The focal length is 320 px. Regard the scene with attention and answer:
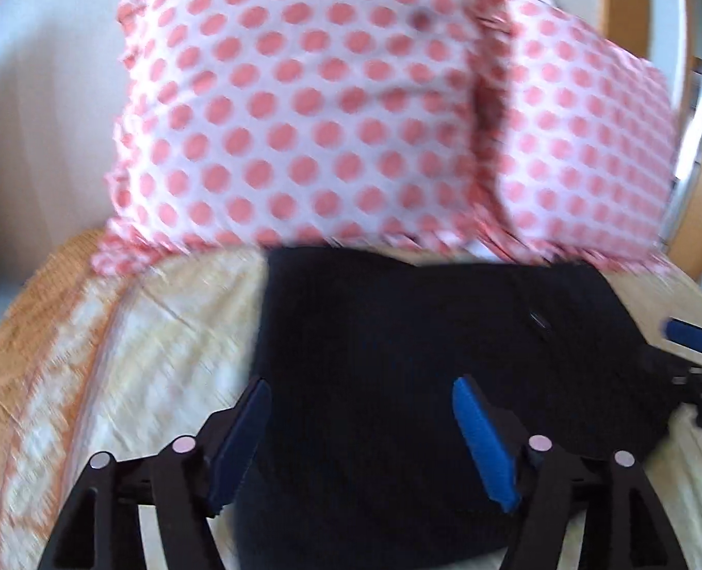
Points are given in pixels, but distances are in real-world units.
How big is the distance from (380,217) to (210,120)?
0.207 m

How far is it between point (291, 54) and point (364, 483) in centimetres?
35.7

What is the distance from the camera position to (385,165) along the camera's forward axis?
310 millimetres

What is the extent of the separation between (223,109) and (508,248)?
34.7 cm

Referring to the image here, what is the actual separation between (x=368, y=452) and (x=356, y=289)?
0.121 meters

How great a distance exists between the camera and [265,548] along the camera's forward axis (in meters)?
0.104

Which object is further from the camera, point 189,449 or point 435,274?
point 435,274

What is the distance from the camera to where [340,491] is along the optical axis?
131mm

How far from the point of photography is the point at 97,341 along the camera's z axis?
0.710 feet

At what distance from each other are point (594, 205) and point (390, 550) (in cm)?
45.1

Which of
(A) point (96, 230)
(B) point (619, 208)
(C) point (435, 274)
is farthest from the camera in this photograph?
(A) point (96, 230)

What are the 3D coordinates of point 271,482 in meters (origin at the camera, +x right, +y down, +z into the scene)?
(-0.040, 0.096, 0.129)

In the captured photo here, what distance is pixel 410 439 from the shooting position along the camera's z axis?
0.157 m

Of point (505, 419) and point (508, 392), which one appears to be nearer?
point (505, 419)

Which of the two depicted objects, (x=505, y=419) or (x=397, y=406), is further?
(x=397, y=406)

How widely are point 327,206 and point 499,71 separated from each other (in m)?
0.308

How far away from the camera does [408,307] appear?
226mm

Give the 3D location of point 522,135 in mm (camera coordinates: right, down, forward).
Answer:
(224, -202, 342)

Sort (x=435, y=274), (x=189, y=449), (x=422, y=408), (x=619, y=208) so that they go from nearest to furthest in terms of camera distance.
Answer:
1. (x=189, y=449)
2. (x=422, y=408)
3. (x=435, y=274)
4. (x=619, y=208)

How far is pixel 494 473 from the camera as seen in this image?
6.8 cm

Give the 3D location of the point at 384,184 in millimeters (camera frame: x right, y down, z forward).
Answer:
(34, -104, 317)

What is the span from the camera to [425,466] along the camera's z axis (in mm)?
145

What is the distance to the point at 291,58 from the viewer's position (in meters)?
0.254
